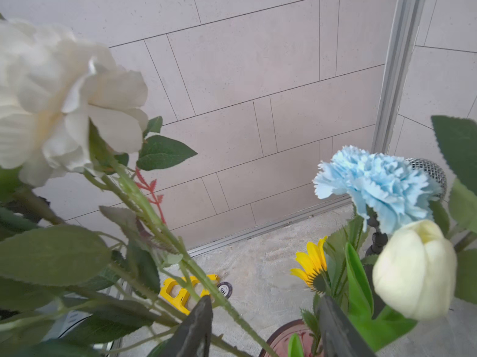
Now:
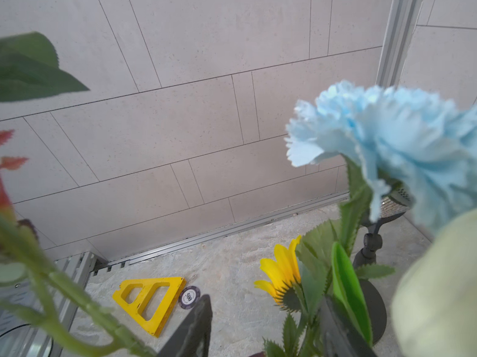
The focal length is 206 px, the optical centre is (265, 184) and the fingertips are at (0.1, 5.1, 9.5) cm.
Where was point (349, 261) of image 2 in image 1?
[357, 254]
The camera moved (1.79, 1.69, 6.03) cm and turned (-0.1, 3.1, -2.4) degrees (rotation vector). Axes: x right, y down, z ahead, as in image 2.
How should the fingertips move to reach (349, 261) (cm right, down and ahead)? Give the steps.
In image 1: (357, 254)
Lens distortion: small
Without the rotation = (357, 254) rotated by (0.1, -3.1, 2.4) degrees = (341, 256)
Parallax in x = 341 − 349 = -8 px, too small to triangulate
Depth ≈ 8.3 cm
Right of the camera ≈ 3.4 cm
Down from the camera ≈ 2.9 cm
Offset = (right, down, depth) − fingertips = (3.4, 2.9, 8.3) − (0.1, 5.1, 9.5) = (3.3, -2.2, -1.2) cm
Between the fingers? no
